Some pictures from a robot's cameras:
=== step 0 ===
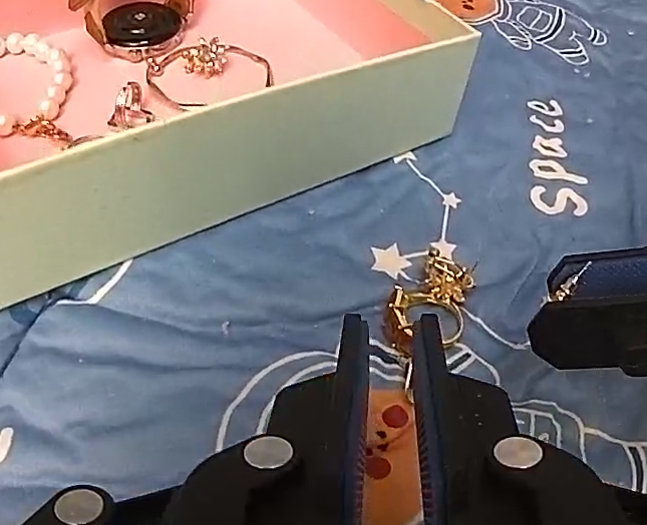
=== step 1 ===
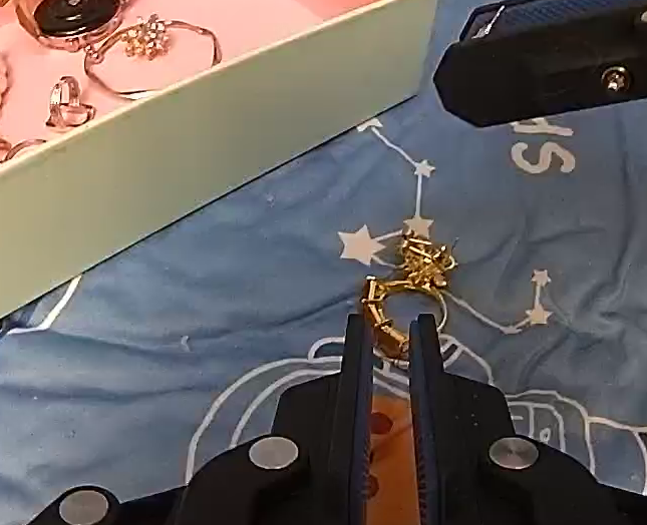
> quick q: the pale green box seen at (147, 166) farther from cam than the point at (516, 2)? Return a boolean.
True
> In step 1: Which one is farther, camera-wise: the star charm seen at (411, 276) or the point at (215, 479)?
star charm seen at (411, 276)
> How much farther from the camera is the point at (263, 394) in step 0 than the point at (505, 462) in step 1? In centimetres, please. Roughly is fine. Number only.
9
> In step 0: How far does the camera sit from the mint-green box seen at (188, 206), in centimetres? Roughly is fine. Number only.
19
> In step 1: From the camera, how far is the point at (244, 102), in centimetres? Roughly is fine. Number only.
17
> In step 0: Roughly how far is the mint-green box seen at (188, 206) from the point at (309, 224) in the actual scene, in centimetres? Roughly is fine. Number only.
4
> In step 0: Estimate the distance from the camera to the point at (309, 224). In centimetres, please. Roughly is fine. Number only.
21
